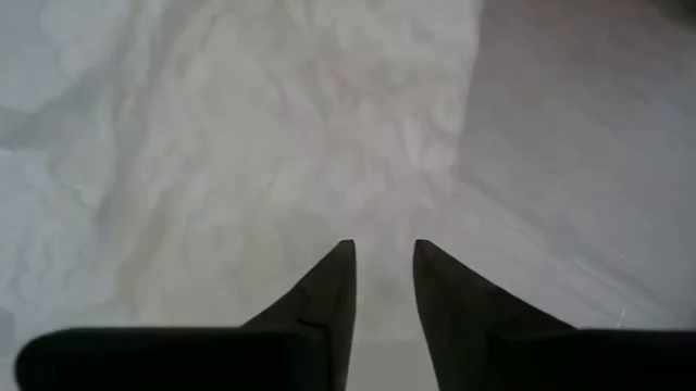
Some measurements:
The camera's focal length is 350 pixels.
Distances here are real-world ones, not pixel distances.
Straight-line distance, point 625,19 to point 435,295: 29.1 centimeters.
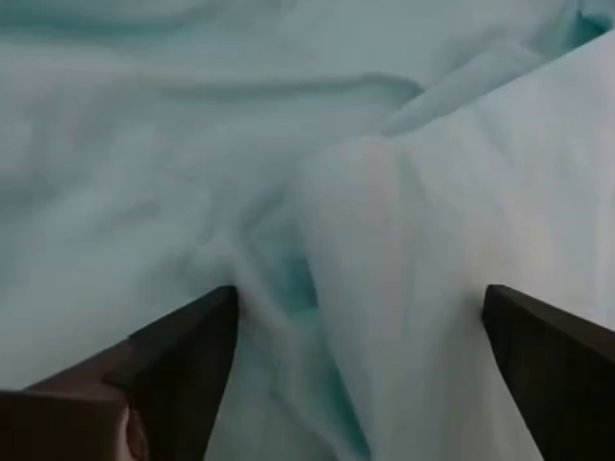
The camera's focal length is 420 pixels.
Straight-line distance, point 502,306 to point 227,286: 6.9 centimeters.
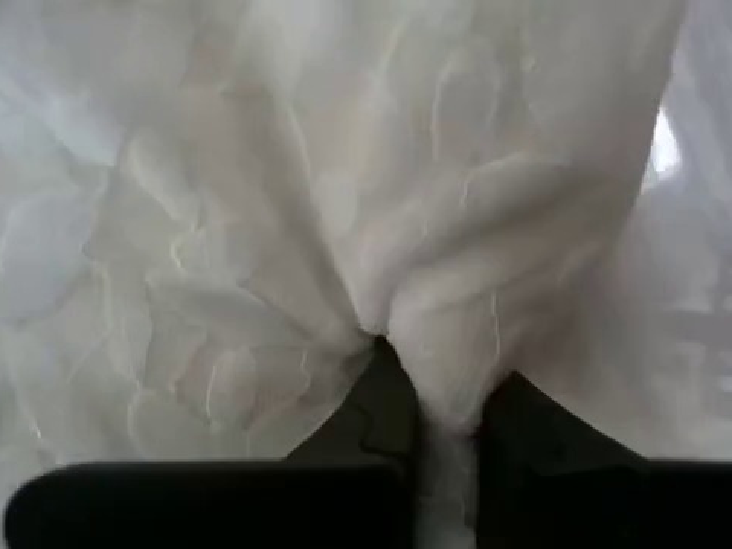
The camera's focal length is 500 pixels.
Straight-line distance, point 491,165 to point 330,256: 3.7 centimeters.
